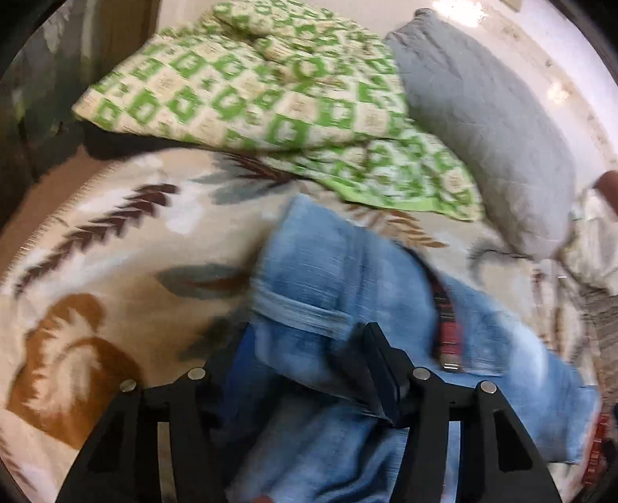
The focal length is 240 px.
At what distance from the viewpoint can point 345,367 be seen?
10.0 centimetres

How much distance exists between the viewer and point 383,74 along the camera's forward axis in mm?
281

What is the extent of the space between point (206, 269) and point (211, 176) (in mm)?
130

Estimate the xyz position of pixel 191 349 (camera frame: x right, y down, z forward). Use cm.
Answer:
(-7.7, 6.3, 13.4)

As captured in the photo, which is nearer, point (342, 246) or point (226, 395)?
point (226, 395)

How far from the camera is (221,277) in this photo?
6.82 inches

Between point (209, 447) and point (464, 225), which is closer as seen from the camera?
point (209, 447)

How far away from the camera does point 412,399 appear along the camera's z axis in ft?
0.206

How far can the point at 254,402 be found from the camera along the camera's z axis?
0.104m

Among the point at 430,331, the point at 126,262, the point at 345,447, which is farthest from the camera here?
the point at 126,262

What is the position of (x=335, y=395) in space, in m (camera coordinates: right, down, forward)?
(0.013, 0.067, 0.098)

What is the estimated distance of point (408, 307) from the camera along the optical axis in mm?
127

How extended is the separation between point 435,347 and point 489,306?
8.7cm

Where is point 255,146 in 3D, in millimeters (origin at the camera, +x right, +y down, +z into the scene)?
(-62, -125, 261)

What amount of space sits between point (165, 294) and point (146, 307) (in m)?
0.017

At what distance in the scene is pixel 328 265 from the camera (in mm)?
125

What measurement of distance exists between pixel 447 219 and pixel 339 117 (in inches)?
9.08

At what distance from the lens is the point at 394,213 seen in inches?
11.20

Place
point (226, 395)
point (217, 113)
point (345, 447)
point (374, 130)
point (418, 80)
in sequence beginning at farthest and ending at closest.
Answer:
point (418, 80) > point (374, 130) > point (217, 113) > point (345, 447) > point (226, 395)

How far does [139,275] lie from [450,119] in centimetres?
46.0

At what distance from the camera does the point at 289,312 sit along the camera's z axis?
10.5cm

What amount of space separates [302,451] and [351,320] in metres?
0.072

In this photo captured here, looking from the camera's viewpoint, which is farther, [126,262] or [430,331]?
[126,262]
